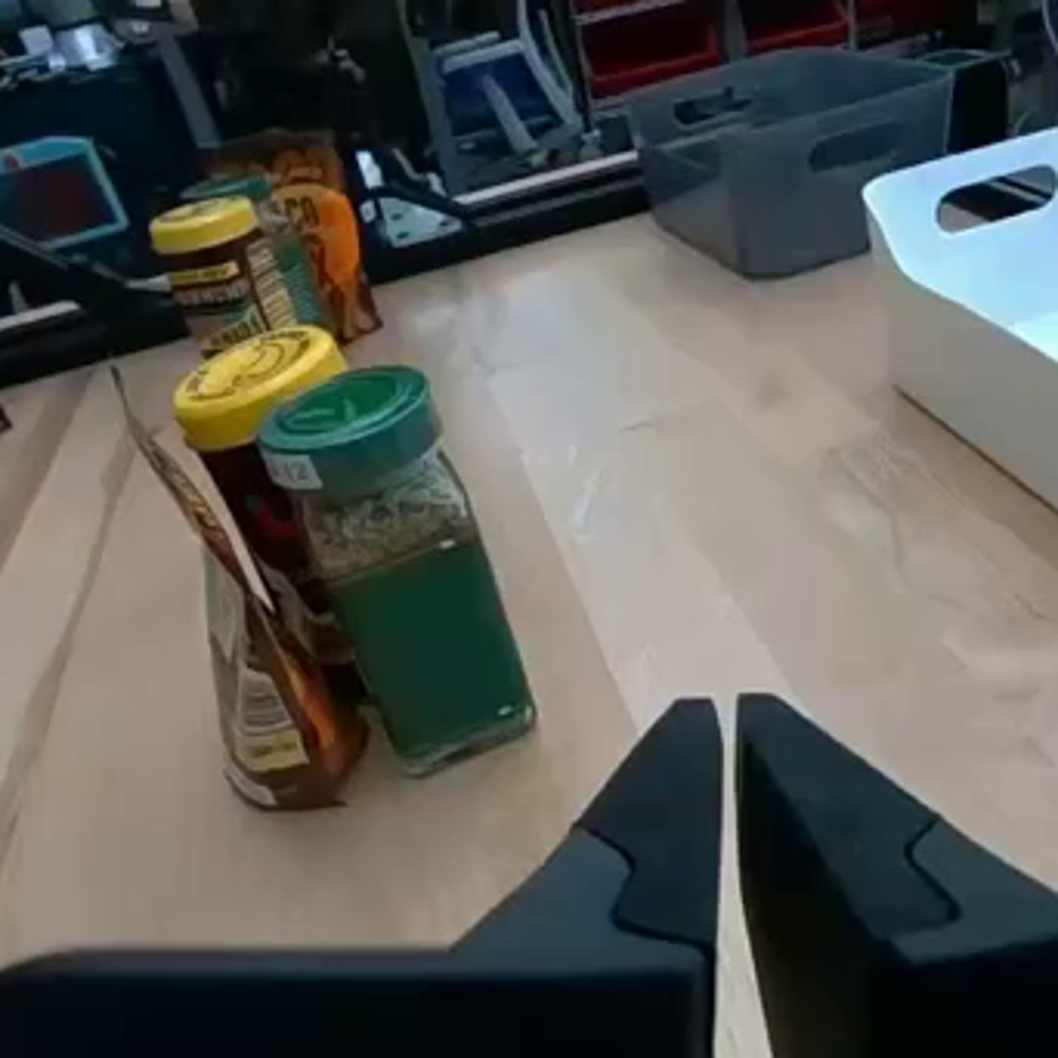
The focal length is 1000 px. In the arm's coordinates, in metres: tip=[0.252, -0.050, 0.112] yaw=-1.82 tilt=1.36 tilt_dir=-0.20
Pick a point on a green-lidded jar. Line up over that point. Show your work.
Green-lidded jar: pixel (354, 453)
Spot straight below the gripper: below the image
Error right in the image ≈ -0.079 m
Error up in the image ≈ 0.129 m
Image right, in the arm's axes = (cos(yaw), sin(yaw)) = (cos(-1.82), sin(-1.82)) = (-0.247, -0.969)
Image up, in the arm's axes = (-sin(yaw), cos(yaw)) = (0.969, -0.247)
Move = error right * image right + error up * image up = -0.079 * (-0.247, -0.969) + 0.129 * (0.969, -0.247) = (0.145, 0.045) m
Target = tip + move = (0.252, -0.050) + (0.145, 0.045) = (0.397, -0.005) m
Distance to move = sqrt(0.145^2 + 0.045^2) = 0.152 m
Lined up to begin with (within 0.02 m)? 0.152 >= 0.02, so no
